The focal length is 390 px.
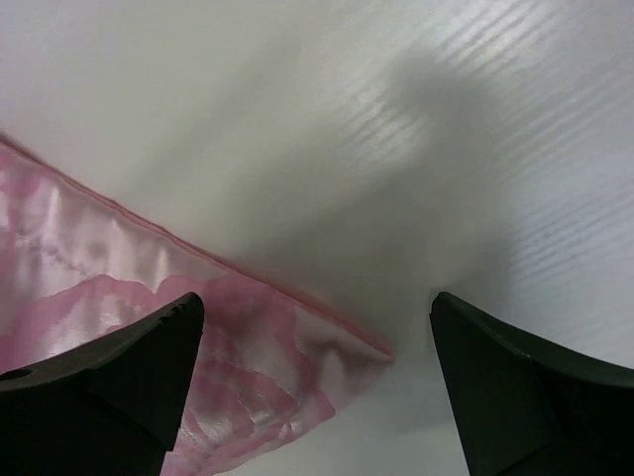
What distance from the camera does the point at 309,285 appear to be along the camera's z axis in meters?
0.161

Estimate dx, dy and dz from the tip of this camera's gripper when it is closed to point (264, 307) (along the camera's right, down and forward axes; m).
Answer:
(-0.022, 0.006, 0.019)

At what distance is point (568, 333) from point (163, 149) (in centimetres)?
17.1

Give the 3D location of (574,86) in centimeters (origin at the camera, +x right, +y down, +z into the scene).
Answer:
(7.7, -4.7, 11.8)

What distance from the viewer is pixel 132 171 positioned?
0.165 meters

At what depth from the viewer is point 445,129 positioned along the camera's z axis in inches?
5.13

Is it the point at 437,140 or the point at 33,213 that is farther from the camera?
the point at 33,213

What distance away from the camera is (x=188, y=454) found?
0.169 m

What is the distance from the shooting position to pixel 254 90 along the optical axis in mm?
142

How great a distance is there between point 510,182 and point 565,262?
3.4 cm

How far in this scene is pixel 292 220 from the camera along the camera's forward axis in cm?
15.4

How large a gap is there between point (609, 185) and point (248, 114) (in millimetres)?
126

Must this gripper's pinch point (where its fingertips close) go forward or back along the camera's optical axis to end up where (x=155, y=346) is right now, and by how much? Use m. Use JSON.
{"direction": "back", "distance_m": 0.044}

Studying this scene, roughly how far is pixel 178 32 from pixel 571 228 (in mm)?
155

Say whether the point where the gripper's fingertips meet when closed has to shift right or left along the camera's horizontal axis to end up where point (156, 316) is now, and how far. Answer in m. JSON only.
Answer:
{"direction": "left", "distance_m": 0.047}

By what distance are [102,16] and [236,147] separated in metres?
0.071

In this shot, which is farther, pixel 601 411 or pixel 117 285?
pixel 117 285

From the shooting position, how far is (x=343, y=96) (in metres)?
0.135

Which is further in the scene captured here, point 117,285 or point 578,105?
point 117,285

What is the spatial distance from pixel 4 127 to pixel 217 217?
0.356ft

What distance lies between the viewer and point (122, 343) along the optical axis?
9.4cm

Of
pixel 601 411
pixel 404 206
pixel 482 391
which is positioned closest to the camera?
pixel 601 411

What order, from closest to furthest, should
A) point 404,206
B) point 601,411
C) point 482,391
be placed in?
point 601,411 → point 482,391 → point 404,206

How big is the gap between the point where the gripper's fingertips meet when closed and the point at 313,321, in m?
0.019

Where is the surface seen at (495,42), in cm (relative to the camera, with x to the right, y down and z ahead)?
(5.4, -6.1, 11.9)

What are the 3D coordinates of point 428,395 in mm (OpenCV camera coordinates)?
(45, 65, 164)

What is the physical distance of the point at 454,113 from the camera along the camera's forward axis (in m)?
0.128
